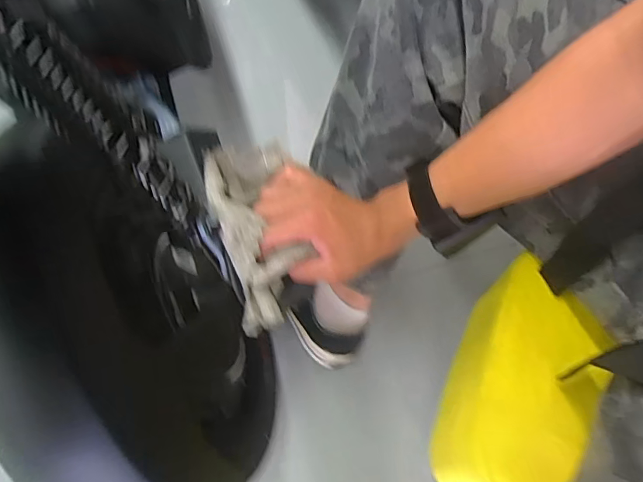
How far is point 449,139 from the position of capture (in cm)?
44.0

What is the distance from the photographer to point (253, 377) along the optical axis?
55.3cm

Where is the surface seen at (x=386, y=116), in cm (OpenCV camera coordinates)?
(6.5, -12.4, 46.1)

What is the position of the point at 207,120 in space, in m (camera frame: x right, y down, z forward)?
(-0.432, -0.457, 1.753)

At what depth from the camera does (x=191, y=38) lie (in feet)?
1.88

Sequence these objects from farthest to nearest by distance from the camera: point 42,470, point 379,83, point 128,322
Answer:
point 379,83 → point 128,322 → point 42,470

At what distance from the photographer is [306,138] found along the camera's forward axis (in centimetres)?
193.5

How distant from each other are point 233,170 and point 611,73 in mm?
303

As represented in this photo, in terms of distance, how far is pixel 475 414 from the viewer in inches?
15.74

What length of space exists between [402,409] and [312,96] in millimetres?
1429

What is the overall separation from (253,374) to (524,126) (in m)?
0.40

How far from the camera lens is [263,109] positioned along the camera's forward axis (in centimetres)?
181.3

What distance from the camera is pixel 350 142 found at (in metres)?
0.54

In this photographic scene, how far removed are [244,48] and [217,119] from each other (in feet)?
0.94

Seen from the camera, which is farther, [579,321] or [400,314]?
[400,314]

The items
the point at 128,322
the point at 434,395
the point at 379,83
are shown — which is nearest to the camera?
the point at 128,322

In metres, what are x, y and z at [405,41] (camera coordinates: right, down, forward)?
(0.076, -0.182, 0.421)

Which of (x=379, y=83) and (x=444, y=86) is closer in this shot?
(x=444, y=86)

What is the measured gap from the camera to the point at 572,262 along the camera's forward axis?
0.42 meters

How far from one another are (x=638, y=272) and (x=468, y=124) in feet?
0.60

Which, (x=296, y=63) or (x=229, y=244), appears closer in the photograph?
(x=229, y=244)

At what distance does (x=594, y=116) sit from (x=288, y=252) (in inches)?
9.46

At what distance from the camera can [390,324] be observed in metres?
0.70
